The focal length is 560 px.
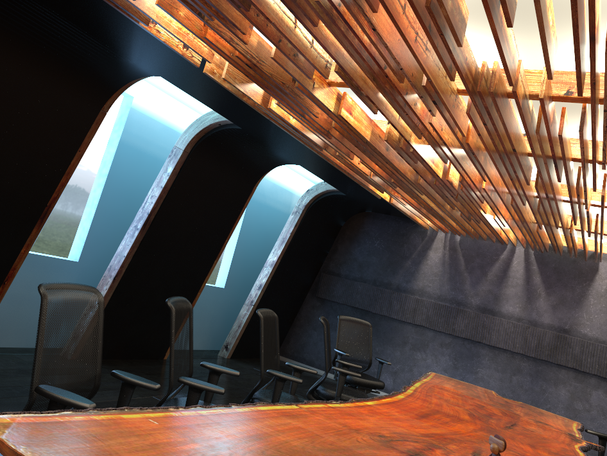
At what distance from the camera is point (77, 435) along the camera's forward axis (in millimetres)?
2205

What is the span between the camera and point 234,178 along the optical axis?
302 inches

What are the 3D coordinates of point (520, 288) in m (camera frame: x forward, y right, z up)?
(9.47, 3.51, -0.95)

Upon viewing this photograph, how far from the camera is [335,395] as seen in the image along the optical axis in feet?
19.2

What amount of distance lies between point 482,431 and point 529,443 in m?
0.38

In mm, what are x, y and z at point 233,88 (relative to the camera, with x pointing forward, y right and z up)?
(4712, -599, 1185)

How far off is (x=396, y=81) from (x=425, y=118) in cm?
73

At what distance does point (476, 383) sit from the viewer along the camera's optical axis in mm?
9537

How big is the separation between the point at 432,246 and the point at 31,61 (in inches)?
293

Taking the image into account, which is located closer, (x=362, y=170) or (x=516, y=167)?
(x=516, y=167)

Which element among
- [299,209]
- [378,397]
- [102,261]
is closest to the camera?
[378,397]

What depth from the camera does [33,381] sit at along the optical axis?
2740 millimetres

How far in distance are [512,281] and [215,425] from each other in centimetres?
774

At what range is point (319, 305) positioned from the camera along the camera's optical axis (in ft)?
35.9

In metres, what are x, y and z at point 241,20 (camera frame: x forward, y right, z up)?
(3.29, -0.38, 1.26)

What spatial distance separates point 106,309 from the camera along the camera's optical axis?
686 cm

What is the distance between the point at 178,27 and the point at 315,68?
39.0 inches

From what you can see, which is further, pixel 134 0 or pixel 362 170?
pixel 362 170

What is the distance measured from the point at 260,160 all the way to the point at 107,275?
2447mm

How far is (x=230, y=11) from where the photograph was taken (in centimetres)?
318

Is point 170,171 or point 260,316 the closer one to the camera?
point 260,316

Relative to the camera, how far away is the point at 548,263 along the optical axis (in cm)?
934

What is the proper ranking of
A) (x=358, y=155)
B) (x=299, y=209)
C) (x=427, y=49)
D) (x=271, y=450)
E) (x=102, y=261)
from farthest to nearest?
(x=299, y=209) → (x=102, y=261) → (x=358, y=155) → (x=427, y=49) → (x=271, y=450)
